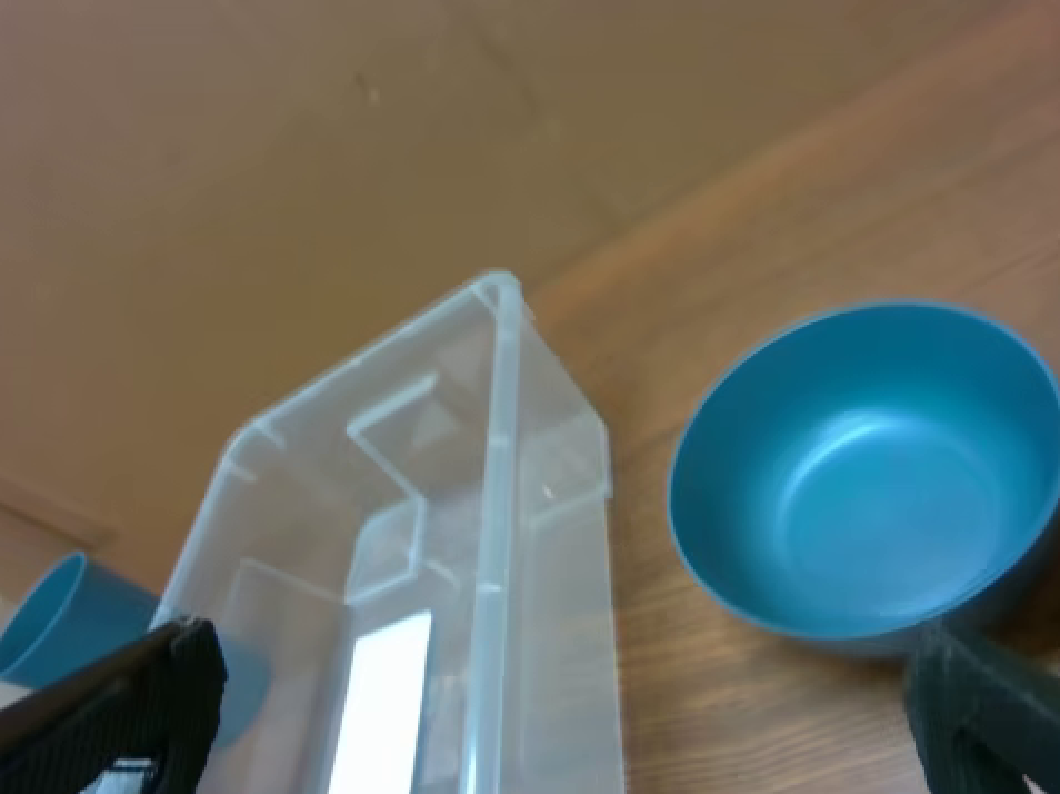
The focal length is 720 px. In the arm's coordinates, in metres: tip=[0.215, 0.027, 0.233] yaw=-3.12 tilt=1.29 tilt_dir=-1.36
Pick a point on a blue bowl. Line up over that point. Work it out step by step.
Blue bowl: pixel (867, 479)
Spot straight below the gripper: below the image
Offset right in the image ≈ 0.024 m
Offset up in the image ≈ 0.186 m
Image right, in the arm's axes = (cos(yaw), sin(yaw)) = (cos(-3.12), sin(-3.12)) = (-1.000, -0.022)
Image up, in the arm's axes = (-sin(yaw), cos(yaw)) = (0.022, -1.000)
Move = offset right × image right + offset up × image up = 0.024 × (-1.000, -0.022) + 0.186 × (0.022, -1.000) = (-0.020, -0.187) m
Target = tip + move = (0.215, 0.027) + (-0.020, -0.187) = (0.195, -0.160) m
Length of the move = √((-0.020)² + (-0.187)²) = 0.188 m
Lined up to begin with (within 0.02 m)? 0.188 ≥ 0.02, so no
